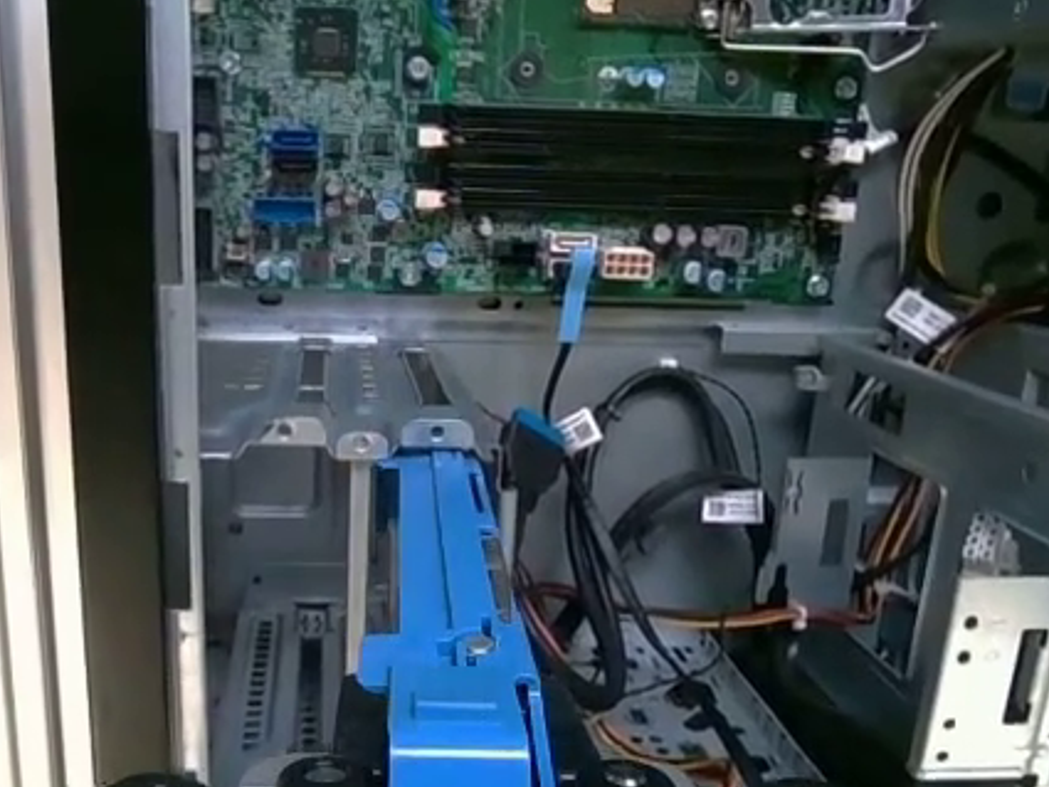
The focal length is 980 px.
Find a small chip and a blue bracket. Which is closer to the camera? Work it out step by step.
Small chip: at (324, 28), depth ≈ 33.7 cm
Blue bracket: at (472, 785), depth ≈ 11.7 cm
Comparison: 11.7 < 33.7
Answer: blue bracket
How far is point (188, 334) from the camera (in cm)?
21.4
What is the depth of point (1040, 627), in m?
0.255
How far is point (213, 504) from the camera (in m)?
0.397
